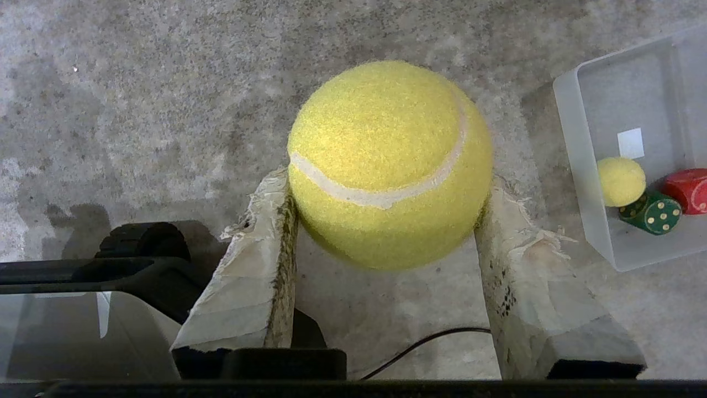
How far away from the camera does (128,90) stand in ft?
1.70

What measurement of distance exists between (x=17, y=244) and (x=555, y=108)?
2.842 ft

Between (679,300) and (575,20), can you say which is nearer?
(575,20)

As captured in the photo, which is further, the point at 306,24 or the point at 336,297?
the point at 336,297

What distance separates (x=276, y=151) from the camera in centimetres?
52.3

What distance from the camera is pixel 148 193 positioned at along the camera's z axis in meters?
0.55

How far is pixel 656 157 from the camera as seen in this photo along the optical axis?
19.21 inches

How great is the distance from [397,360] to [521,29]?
525 millimetres

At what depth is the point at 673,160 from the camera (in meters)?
0.49

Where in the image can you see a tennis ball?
(390, 163)

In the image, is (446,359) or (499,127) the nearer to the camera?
(499,127)

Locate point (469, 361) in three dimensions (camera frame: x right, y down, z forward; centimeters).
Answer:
(18.8, 26.0, 57.4)

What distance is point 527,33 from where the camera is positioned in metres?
0.47

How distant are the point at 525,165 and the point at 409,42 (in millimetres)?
236

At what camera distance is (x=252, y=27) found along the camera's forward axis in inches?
19.19

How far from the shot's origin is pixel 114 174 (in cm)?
55.0

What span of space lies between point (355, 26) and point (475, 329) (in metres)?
0.49

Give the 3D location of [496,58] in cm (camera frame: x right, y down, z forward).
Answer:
(19.1, -19.2, 47.4)
